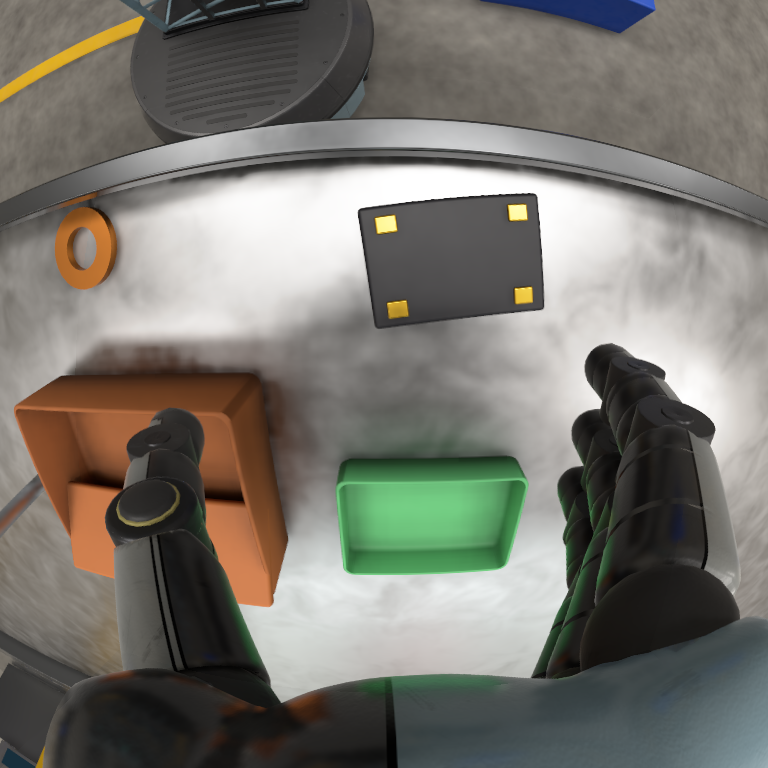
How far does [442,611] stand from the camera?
40.4 cm

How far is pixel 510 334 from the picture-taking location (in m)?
0.275

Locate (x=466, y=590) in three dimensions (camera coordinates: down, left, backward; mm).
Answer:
(229, -91, -388)

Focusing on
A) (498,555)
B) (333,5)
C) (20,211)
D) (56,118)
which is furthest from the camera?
(56,118)

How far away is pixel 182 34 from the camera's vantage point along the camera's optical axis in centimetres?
55.1

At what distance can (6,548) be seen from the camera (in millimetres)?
415

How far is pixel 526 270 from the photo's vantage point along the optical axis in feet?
0.802

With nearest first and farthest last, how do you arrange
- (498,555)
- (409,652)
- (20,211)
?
(20,211) < (498,555) < (409,652)

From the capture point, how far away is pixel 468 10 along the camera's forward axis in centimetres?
75.2

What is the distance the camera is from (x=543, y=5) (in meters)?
0.692

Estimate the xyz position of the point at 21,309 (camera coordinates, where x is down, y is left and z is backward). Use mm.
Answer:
(-72, 351, -260)

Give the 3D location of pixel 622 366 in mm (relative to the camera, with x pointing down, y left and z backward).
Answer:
(-6, -81, -116)

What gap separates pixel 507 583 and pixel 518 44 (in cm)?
130.0

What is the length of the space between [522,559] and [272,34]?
101.8 centimetres

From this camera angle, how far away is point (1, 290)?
9.90 inches

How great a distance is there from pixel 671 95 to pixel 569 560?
1516 mm

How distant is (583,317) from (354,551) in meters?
0.287

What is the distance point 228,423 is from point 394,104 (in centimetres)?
103.8

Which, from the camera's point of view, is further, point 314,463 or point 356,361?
point 314,463

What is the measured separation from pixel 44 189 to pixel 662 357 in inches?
19.91

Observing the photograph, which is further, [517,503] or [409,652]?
[409,652]

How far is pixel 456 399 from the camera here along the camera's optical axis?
0.969ft
